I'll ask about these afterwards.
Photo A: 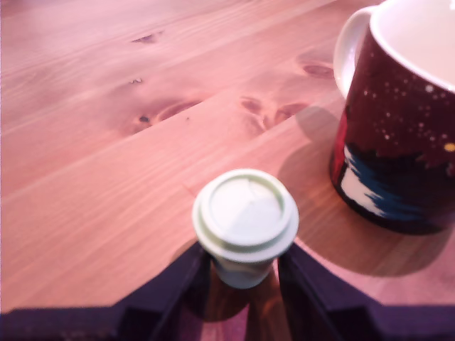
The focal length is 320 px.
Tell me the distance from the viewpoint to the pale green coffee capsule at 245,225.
4.0 inches
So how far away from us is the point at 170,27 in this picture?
10.7 inches
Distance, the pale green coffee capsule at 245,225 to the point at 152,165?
3.5 inches
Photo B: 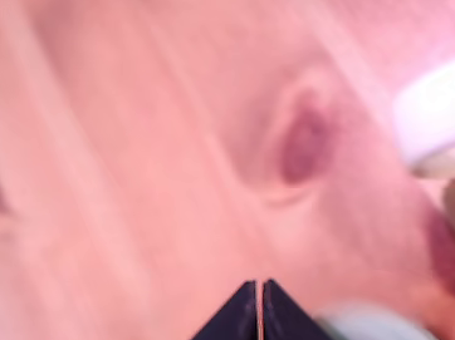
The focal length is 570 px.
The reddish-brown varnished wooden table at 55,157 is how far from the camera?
8.7 inches
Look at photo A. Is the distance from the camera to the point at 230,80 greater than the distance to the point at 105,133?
Yes
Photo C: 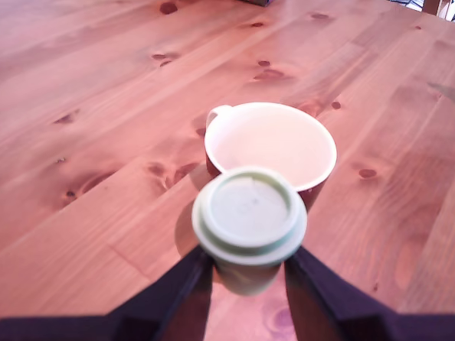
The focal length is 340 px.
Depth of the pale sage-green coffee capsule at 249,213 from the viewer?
4.3 inches
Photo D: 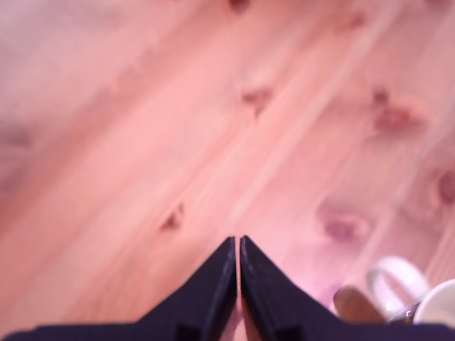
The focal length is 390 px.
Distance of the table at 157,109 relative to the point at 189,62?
2.5 inches
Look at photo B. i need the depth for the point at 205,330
4.0 inches
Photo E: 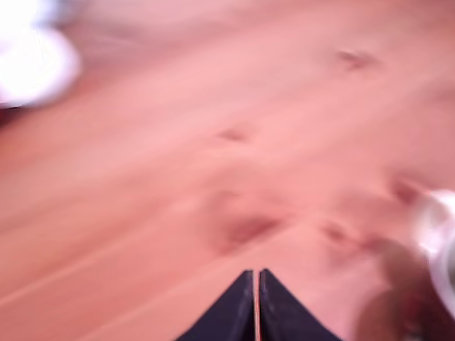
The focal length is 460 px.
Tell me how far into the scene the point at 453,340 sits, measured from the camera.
9.0 inches
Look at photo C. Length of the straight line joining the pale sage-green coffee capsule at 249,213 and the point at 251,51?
15.0 inches
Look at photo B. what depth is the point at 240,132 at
7.3 inches
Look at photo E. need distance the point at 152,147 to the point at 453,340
9.7 inches
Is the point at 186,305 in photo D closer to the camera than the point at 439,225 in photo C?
Yes
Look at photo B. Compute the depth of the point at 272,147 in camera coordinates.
7.1 inches
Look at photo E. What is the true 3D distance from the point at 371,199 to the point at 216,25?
9.6 inches
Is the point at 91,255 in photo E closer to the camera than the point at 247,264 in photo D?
No
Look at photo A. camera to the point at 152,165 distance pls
6.8 inches
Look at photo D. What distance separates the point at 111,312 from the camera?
11.1 inches
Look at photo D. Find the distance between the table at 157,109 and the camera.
14.4 inches
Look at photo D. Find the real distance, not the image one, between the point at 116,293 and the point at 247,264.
8.3 inches
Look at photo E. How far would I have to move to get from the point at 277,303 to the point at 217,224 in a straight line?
8.9 inches
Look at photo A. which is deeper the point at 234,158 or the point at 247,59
The point at 247,59
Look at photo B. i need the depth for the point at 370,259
6.4 inches
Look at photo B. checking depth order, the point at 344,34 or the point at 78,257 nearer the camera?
The point at 344,34
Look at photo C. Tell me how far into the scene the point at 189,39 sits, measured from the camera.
18.1 inches
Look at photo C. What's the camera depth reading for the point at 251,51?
17.7 inches
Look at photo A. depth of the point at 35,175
6.5 inches
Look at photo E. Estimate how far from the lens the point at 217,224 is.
12.9 inches
